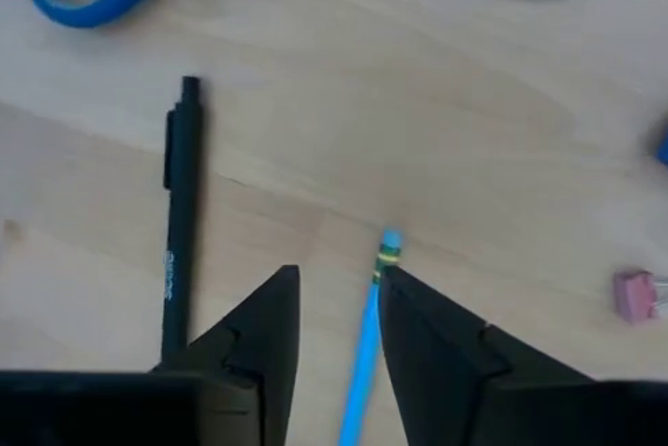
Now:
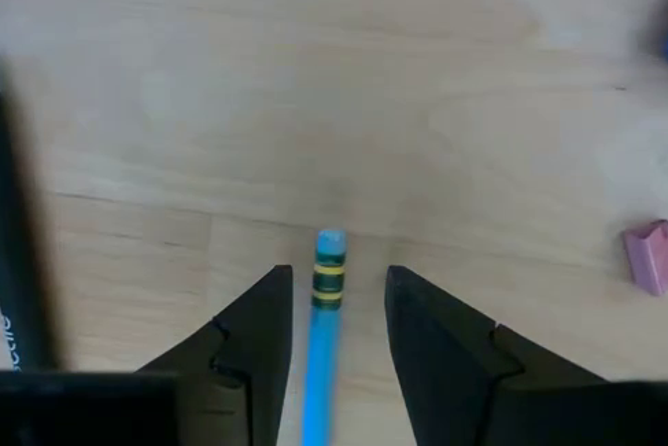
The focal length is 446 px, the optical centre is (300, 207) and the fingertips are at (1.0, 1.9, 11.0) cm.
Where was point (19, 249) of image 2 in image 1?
[192, 211]
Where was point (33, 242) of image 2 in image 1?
[198, 208]
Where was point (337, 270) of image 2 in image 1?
[394, 258]
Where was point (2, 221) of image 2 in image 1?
[185, 190]
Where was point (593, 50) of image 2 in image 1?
[609, 145]
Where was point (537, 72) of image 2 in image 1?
[566, 153]
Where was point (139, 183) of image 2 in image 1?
[278, 179]
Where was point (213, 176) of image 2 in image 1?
[328, 182]
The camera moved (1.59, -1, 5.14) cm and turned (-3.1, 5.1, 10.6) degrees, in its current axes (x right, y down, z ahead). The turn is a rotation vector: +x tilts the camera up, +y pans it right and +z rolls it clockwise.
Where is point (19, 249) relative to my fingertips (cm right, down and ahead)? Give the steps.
Same point in image 1: (192, 211)
Lens distortion: small
Corrected for the turn = (192, 211) rotated by (3.1, -5.1, -10.6) degrees = (150, 211)
Parallax in x = 150 - 19 = 131 px
Pixels from centre = 150 - 300 = -150 px
Depth = (focal length × move right - pixels from centre × move ahead) / parallax = (446 × 1.59 - (-150) × 5.14) / 131 = (709.14 - (-771)) / 131 = 1480.14 / 131 = 11.3 cm
Right of the camera = (x - centre x) × depth / focal length = (19 - 300) × 11.3 / 446 = -7.1 cm
Down from the camera = (y - centre y) × depth / focal length = (249 - 207) × 11.3 / 446 = 1.1 cm
Offset = (right, down, depth) - fingertips = (-7.1, 1.1, 11.3) - (1.0, 1.9, 11.0) = (-8.1, -0.8, 0.3) cm
Between the fingers? no
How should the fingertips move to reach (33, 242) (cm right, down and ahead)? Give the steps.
Same point in image 1: (198, 208)
Lens distortion: small
Corrected for the turn = (198, 208) rotated by (3.1, -5.1, -10.6) degrees = (155, 207)
Parallax in x = 155 - 33 = 122 px
Pixels from centre = 155 - 300 = -145 px
Depth = (focal length × move right - pixels from centre × move ahead) / parallax = (446 × 1.59 - (-145) × 5.14) / 122 = (709.14 - (-745.3)) / 122 = 1454.44 / 122 = 11.9 cm
Right of the camera = (x - centre x) × depth / focal length = (33 - 300) × 11.9 / 446 = -7.1 cm
Down from the camera = (y - centre y) × depth / focal length = (242 - 207) × 11.9 / 446 = 0.9 cm
Offset = (right, down, depth) - fingertips = (-7.1, 0.9, 11.9) - (1.0, 1.9, 11.0) = (-8.1, -1.0, 0.9) cm
Between the fingers? no
